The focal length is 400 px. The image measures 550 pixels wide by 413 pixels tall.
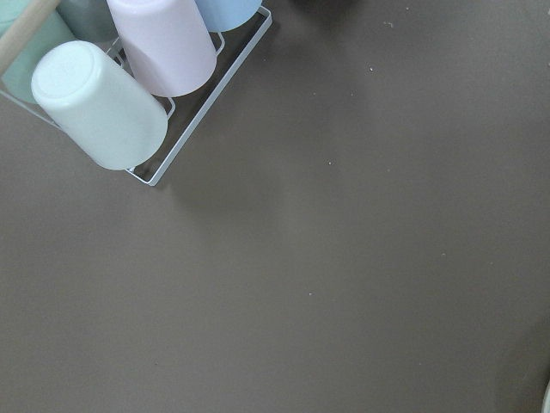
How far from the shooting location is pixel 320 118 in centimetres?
38.0

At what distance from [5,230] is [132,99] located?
22.4 centimetres

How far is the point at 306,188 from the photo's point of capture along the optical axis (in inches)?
14.56

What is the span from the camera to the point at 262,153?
0.379m

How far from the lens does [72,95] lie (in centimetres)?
23.9

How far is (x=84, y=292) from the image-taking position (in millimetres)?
370

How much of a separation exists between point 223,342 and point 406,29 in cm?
34.1

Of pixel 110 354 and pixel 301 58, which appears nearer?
pixel 110 354

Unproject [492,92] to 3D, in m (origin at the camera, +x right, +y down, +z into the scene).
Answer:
(0.202, -0.108, 0.371)

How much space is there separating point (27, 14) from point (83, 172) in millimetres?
178

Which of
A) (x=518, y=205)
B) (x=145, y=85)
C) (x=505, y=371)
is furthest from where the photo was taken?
(x=518, y=205)

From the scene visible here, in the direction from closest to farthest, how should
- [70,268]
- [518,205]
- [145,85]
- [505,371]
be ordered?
[145,85] → [505,371] → [518,205] → [70,268]

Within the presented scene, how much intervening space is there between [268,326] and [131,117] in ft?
0.673

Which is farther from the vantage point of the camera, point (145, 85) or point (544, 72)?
point (544, 72)

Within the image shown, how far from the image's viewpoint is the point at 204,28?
0.975 ft

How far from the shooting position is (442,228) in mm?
353

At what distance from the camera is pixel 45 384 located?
35.9 centimetres

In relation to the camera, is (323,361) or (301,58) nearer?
(323,361)

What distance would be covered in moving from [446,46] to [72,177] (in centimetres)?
38.3

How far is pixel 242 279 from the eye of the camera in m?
0.361

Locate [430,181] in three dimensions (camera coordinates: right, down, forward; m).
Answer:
(0.140, -0.025, 0.361)

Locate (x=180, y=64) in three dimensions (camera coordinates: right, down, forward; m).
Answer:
(-0.069, -0.105, 0.291)

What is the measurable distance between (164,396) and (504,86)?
41.7cm
